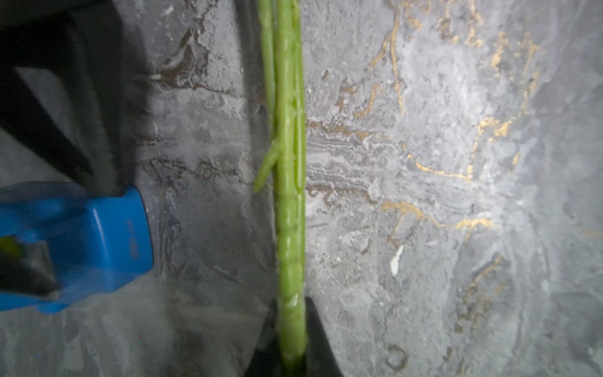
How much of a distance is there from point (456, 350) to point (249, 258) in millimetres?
114

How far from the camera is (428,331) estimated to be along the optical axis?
0.11 metres

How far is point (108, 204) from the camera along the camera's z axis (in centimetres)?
10.6

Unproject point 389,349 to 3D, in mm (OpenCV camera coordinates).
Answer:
(49, 85, 112)

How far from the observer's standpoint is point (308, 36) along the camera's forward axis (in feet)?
0.29

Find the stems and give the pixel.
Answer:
[288,195]

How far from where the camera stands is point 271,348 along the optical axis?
0.06 metres

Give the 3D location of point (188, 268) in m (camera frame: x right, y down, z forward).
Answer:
(-0.065, 0.050, 0.126)

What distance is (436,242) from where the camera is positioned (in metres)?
0.10

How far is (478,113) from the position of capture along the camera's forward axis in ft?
0.28

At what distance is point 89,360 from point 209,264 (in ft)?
0.47

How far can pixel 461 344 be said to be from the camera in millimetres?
104

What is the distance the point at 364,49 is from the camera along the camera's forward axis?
0.09 metres

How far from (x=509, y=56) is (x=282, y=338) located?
123mm

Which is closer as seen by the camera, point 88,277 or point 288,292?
point 288,292

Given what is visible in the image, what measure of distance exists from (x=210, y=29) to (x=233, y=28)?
0.01 m

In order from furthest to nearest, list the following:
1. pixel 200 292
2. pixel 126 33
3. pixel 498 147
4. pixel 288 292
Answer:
1. pixel 200 292
2. pixel 126 33
3. pixel 498 147
4. pixel 288 292

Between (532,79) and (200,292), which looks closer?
(532,79)
